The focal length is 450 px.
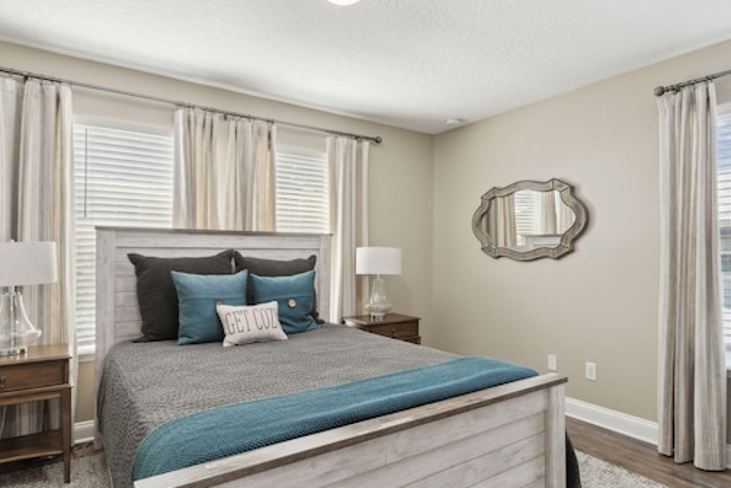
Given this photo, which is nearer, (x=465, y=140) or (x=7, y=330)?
(x=7, y=330)

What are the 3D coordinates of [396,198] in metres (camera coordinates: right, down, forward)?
(0.31, -0.45, 4.47)

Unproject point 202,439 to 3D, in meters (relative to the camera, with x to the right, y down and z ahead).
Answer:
(-0.45, 0.54, 1.25)

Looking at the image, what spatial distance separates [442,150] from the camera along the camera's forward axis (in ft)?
15.4

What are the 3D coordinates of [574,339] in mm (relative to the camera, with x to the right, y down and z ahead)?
(1612, 732, 3339)

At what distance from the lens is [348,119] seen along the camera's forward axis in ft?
13.8

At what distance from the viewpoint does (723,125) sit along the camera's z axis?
264cm

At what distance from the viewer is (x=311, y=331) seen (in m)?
3.09

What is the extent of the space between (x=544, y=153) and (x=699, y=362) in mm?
1908

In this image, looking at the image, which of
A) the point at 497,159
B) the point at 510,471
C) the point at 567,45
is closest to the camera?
the point at 510,471

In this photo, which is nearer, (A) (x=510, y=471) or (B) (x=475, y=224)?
(A) (x=510, y=471)

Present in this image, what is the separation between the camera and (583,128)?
3.34 metres

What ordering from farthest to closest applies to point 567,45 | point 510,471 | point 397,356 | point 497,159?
point 497,159 > point 567,45 > point 397,356 > point 510,471

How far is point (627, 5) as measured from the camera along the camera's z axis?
229cm

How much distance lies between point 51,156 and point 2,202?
1.26ft

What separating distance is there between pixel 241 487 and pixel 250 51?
8.52ft

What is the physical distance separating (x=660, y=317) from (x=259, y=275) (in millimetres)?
2629

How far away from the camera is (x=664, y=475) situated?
235 cm

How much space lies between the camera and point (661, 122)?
2.79 metres

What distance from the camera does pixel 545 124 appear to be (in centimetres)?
363

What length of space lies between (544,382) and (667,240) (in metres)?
1.52

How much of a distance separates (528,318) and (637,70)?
1987mm

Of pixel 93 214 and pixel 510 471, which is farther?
pixel 93 214
